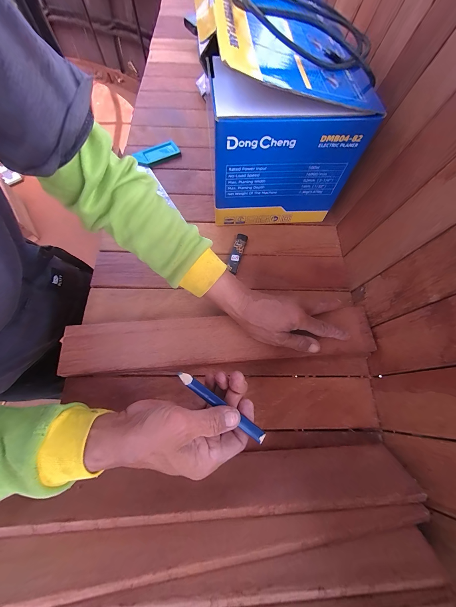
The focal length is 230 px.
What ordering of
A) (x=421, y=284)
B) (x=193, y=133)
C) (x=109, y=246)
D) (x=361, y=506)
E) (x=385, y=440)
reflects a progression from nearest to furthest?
1. (x=361, y=506)
2. (x=421, y=284)
3. (x=385, y=440)
4. (x=109, y=246)
5. (x=193, y=133)

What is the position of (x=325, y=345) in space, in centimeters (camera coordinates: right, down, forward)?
(13.3, 5.8, 31.7)

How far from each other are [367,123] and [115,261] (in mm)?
396

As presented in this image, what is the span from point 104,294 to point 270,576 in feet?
1.231

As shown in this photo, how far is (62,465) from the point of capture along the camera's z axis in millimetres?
187

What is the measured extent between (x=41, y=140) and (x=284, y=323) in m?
0.286

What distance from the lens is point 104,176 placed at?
0.740 ft

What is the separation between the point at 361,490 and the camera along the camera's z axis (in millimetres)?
236

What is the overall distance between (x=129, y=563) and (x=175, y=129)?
69.9 cm

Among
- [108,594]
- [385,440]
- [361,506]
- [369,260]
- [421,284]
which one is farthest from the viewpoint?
[369,260]

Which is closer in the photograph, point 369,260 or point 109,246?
point 369,260

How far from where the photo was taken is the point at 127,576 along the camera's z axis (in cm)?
18.5

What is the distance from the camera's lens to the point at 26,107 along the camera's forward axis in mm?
167

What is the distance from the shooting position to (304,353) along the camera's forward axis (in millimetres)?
316

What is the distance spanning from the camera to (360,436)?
301mm

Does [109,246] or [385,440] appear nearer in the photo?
[385,440]

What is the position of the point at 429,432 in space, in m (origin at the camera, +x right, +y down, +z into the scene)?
(0.211, 0.136, 0.244)

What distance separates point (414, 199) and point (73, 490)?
1.656ft

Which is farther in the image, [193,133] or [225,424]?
[193,133]

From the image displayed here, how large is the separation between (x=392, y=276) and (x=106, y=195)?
0.355 m

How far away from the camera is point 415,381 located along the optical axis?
0.267 meters

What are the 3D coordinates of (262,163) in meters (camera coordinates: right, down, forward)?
(0.047, -0.190, 0.317)

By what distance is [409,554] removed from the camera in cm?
20.4
